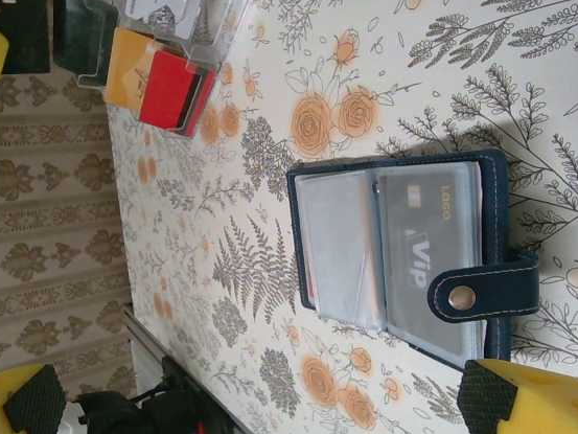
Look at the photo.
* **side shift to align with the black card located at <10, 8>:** Left 197 millimeters.
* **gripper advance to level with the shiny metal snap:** 59 millimeters.
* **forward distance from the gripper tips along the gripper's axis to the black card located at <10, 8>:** 300 millimeters.
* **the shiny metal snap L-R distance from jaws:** Right 78 millimeters.
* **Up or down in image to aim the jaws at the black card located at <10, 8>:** Up.
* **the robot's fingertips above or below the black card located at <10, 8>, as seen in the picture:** Below.
